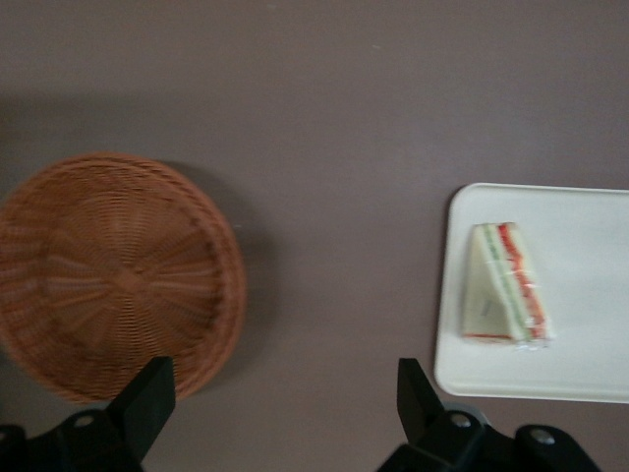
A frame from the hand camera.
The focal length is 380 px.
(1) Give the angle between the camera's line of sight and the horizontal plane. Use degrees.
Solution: 84
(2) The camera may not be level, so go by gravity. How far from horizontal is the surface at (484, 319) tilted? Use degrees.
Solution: 0
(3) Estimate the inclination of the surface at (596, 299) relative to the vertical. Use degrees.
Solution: 89
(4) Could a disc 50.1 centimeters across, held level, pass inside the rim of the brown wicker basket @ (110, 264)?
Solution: No.
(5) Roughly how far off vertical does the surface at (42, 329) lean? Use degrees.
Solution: 37
